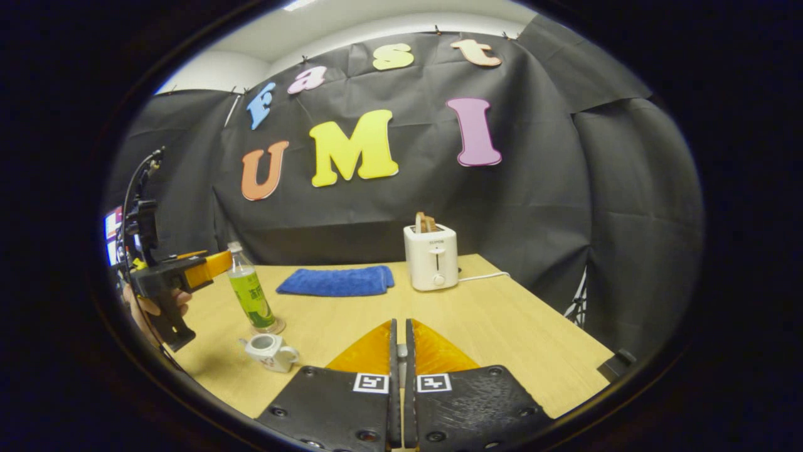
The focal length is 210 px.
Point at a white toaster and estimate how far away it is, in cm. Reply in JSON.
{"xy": [430, 247], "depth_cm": 46.5}
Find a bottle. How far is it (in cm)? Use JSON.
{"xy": [243, 278], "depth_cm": 27.9}
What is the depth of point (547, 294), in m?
0.62
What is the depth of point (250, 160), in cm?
73.6
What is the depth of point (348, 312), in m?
0.42
